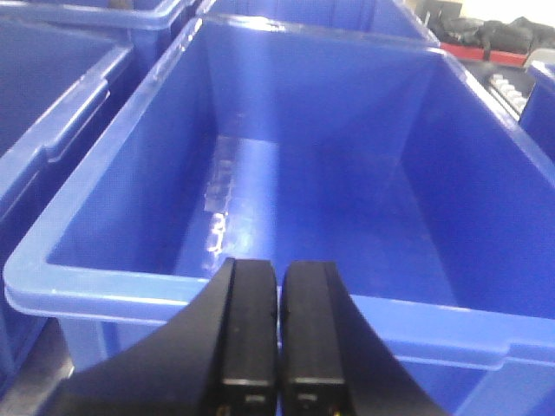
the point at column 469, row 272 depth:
42.4 centimeters
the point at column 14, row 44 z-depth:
48.1 centimeters
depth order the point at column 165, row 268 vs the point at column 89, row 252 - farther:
the point at column 165, row 268
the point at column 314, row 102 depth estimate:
62.2 centimeters
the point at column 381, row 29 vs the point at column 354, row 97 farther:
the point at column 381, row 29
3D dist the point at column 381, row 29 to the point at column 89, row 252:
79.5 centimeters
